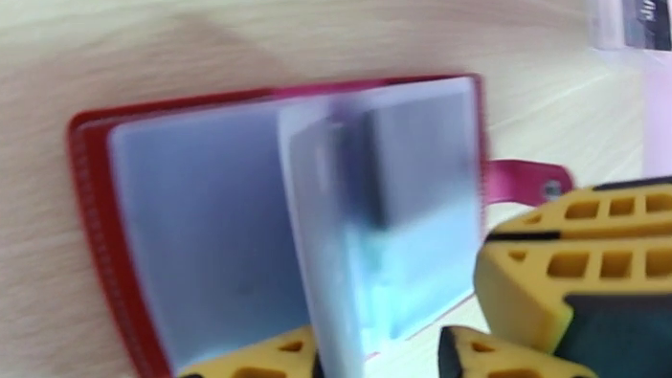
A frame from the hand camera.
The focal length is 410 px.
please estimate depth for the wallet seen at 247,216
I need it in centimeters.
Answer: 9.7
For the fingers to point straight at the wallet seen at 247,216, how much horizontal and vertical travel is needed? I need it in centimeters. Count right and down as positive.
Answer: (-3.6, -2.3)
